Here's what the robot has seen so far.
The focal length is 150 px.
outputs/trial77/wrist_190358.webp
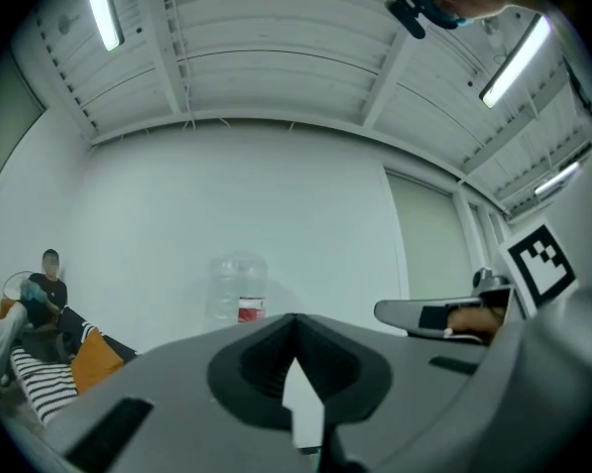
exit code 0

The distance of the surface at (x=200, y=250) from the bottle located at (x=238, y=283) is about 465 mm.
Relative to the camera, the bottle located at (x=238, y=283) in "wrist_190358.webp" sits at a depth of 557 mm.
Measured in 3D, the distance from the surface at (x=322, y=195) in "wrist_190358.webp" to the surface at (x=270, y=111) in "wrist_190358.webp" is 956 mm.
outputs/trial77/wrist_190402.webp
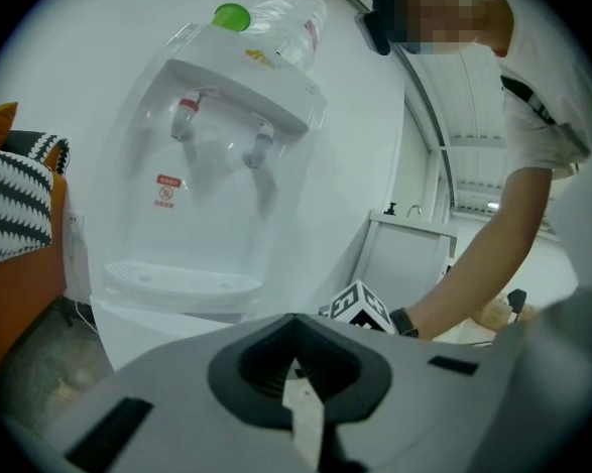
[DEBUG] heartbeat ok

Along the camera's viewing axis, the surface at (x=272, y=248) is 260 mm out.
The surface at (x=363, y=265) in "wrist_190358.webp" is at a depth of 946 mm.
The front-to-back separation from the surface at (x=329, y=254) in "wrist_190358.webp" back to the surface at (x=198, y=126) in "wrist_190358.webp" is 301 mm.
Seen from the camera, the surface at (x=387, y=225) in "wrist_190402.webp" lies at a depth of 834 mm.
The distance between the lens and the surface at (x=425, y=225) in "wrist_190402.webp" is 646 mm.
